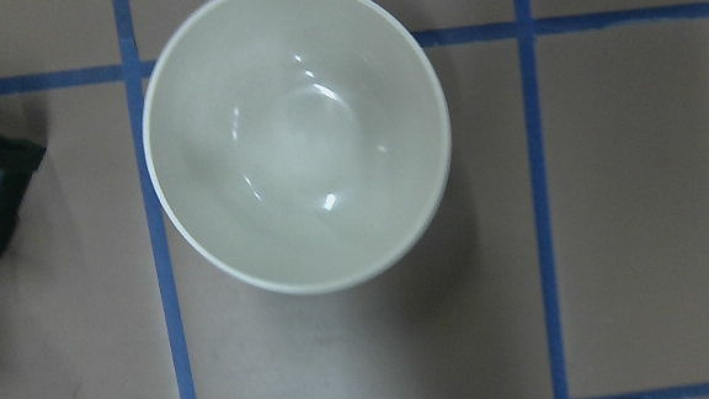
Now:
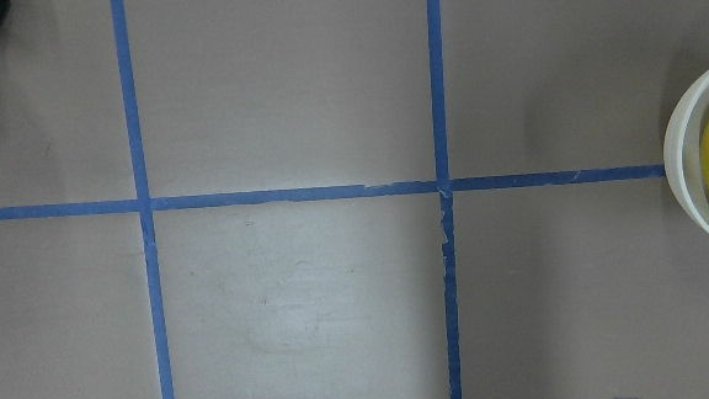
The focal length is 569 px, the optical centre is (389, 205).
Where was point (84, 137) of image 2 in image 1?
[120, 376]
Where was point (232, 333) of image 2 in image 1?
out of view
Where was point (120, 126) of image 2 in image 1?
[165, 360]
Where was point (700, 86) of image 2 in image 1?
out of view
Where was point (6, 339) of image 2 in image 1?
out of view
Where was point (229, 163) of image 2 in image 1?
[305, 396]
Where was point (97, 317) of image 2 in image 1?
out of view
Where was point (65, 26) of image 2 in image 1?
[91, 243]
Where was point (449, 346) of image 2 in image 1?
out of view
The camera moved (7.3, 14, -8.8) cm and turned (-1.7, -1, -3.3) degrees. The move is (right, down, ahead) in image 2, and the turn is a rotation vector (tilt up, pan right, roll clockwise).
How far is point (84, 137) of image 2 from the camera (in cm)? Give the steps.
In image 1: (120, 376)
Lens distortion: small
With the camera's turn undone = (120, 376) rotated by (1.7, 1, 3.3) degrees = (125, 341)
Disparity in y = 341 - 137 = 204 px
Pixels from centre = 341 - 205 = 136 px
Depth = (focal length * move down - pixels from centre * move ahead) / disparity = (569 * 14 - 136 * (-8.8)) / 204 = (7966 - (-1196.8)) / 204 = 9162.8 / 204 = 44.9 cm
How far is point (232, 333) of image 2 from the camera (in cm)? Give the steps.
In image 1: out of view, so can't triangulate
Depth ≈ 47.1 cm
